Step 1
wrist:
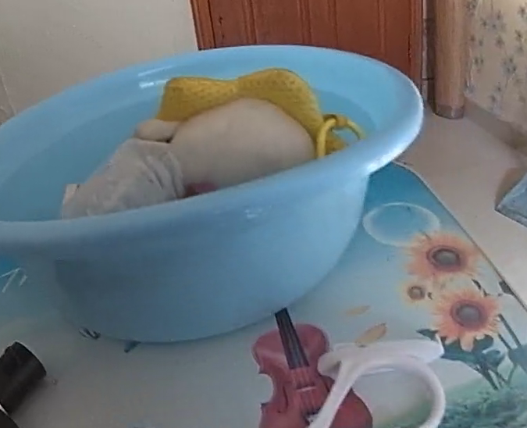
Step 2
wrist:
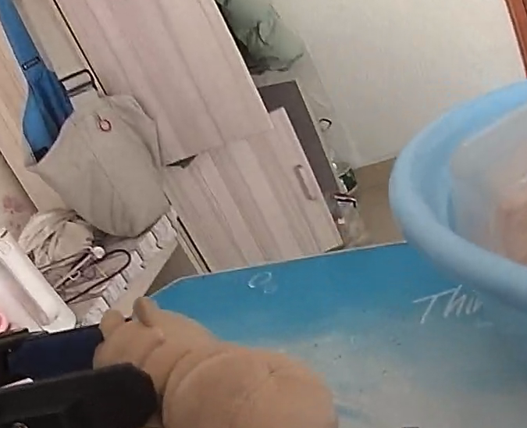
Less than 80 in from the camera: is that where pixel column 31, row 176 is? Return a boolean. True
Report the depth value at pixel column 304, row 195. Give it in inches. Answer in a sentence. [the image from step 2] The image puts pixel column 304, row 195 at a depth of 46.0 in.
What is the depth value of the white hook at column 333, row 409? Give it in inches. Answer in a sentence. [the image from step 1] The white hook at column 333, row 409 has a depth from the camera of 6.6 in.
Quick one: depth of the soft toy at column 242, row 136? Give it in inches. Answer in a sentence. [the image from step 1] From the lens, the soft toy at column 242, row 136 is about 8.1 in away.
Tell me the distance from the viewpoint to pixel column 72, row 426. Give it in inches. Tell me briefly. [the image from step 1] The depth of pixel column 72, row 426 is 7.3 in.
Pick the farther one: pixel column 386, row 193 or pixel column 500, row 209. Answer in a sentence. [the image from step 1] Out of pixel column 386, row 193 and pixel column 500, row 209, the one further from the camera is pixel column 500, row 209.
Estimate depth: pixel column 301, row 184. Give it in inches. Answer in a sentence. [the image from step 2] The camera sees pixel column 301, row 184 at a depth of 45.6 in.
